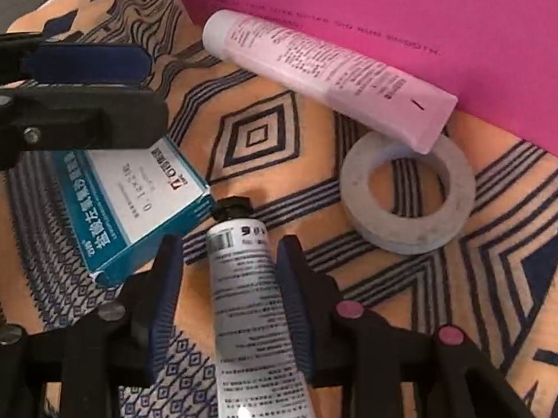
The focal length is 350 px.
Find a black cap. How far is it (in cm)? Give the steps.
Pixel: (234, 207)
Edge pixels: (211, 211), (251, 205)
Size in pixels = √((251 - 211)² + (211 - 205)²) = 40 px
Physical size ≈ 1.7 cm
Depth = focal length × physical size / size in pixels = 350 × 1.7 / 40 = 14.9 cm
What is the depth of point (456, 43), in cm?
12.4
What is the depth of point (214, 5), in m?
0.23
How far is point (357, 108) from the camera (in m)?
0.14
